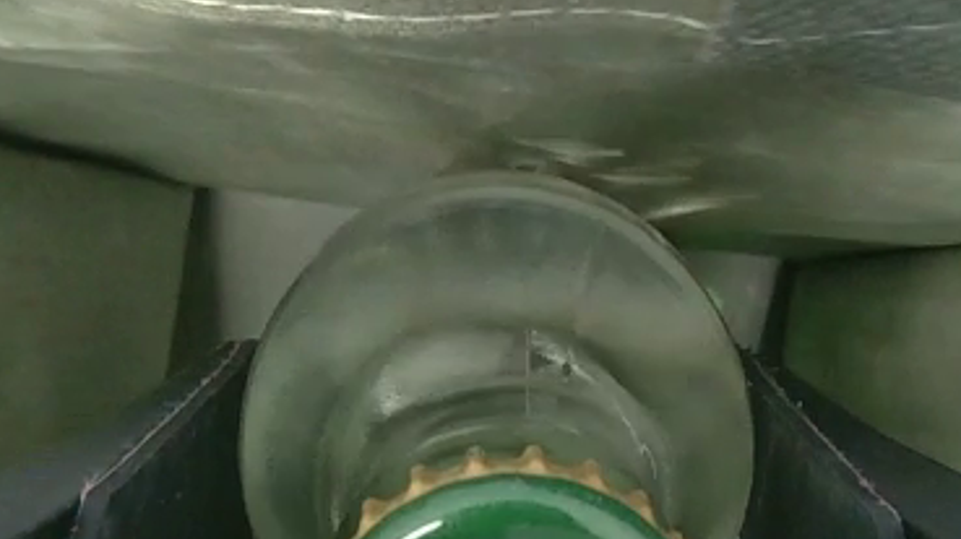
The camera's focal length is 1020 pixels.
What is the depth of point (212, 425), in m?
0.112
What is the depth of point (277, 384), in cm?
11.7
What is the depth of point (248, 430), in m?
0.118
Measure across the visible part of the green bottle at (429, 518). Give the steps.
Actual size ≈ 5.6 cm
Edges: (251, 518), (740, 518)
Apparent size = 740 − 251 = 489 px
